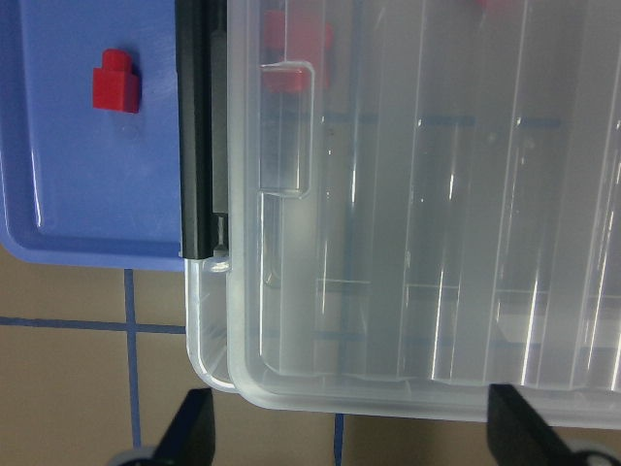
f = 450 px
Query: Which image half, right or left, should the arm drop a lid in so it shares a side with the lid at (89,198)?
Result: Left
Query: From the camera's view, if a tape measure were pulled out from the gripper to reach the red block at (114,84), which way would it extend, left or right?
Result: Left
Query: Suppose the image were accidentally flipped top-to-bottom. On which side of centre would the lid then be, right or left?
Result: Left
